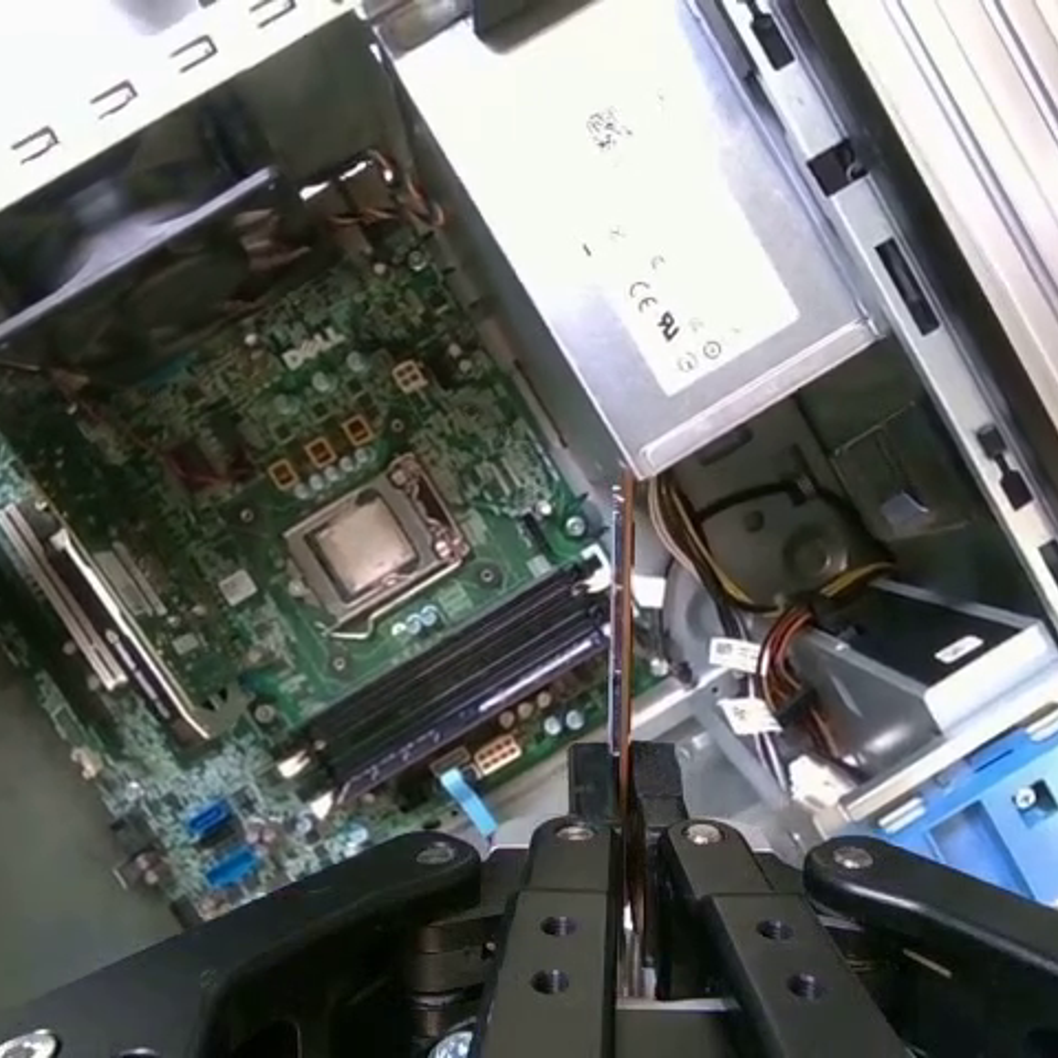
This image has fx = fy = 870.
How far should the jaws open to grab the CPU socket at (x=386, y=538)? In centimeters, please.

~6.7 centimeters

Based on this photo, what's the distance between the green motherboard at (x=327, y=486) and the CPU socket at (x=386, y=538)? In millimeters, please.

~34 millimeters

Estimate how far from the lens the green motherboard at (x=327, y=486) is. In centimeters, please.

~37.3 centimeters

